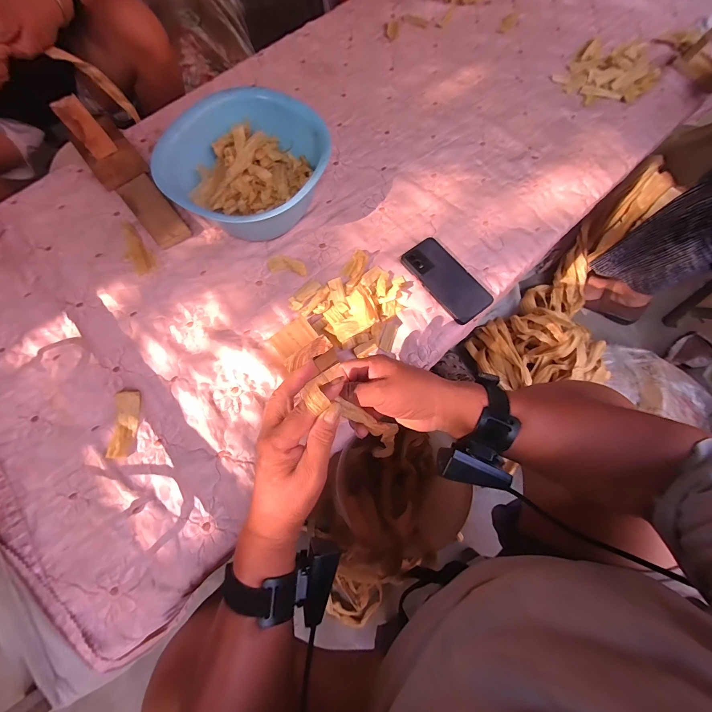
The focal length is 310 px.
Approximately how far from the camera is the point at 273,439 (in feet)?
0.92

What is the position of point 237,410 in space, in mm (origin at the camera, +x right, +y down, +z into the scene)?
(-186, 85, 488)

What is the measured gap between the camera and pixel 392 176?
0.62 m

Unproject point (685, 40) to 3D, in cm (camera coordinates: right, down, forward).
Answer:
(75.6, -72.4, 71.6)

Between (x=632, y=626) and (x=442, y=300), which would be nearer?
(x=632, y=626)

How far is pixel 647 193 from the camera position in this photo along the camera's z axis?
76.1cm

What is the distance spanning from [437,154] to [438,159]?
0.01 metres

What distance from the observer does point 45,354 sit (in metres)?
0.51

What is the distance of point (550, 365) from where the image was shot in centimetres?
73.7

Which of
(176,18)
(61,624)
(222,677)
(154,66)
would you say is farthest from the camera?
(176,18)

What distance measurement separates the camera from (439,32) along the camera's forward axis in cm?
75.2

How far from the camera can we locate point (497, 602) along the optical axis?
0.27m

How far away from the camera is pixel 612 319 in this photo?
896 millimetres

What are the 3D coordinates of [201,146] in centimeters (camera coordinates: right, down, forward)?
(-27.2, -36.9, 54.8)

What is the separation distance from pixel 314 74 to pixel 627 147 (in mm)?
680

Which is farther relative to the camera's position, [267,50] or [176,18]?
[176,18]

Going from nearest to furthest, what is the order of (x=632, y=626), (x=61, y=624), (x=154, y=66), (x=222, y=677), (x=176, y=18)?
(x=632, y=626)
(x=222, y=677)
(x=61, y=624)
(x=154, y=66)
(x=176, y=18)

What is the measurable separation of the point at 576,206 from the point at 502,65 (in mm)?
401

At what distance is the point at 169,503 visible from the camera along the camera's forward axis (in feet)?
1.48

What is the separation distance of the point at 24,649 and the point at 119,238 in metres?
0.61

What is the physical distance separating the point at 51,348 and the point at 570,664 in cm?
74.2

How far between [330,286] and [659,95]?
2.741ft

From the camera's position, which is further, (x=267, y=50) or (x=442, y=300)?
(x=267, y=50)
